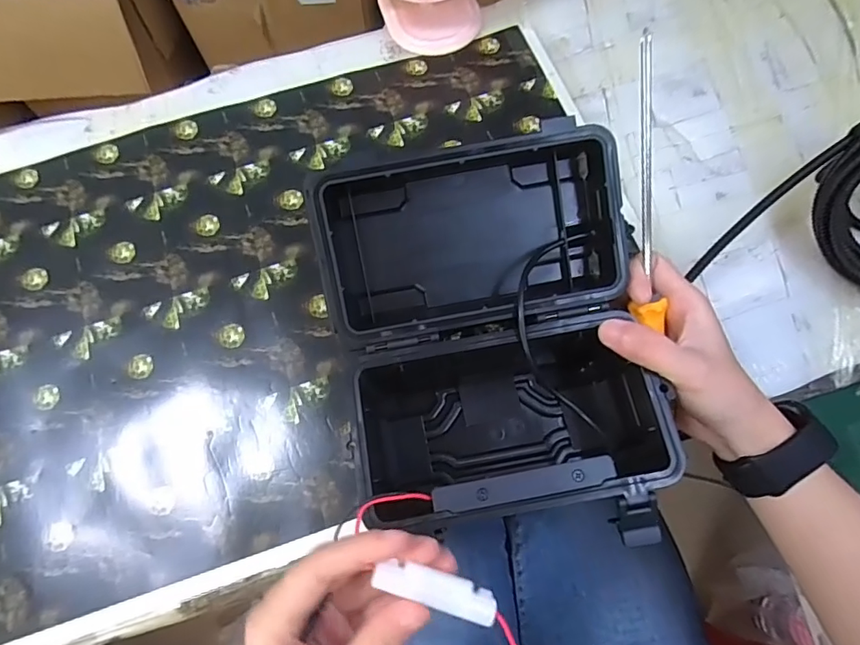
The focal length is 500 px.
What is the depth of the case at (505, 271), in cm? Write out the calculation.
Opposite edges: (548, 120), (624, 539)
Real span ≈ 26.3 cm
Span in pixels = √((624 - 548)² + (539 - 120)²) = 426 px
Distance from the camera = focal length · real span / span in pixels = 500 · 26.3 / 426 = 30.9 cm
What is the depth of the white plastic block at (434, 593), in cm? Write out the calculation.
Opposite edges: (374, 569), (497, 611)
Real span ≈ 5.9 cm
Span in pixels = √((497 - 374)² + (611 - 569)²) = 130 px
Distance from the camera = focal length · real span / span in pixels = 500 · 5.9 / 130 = 22.7 cm
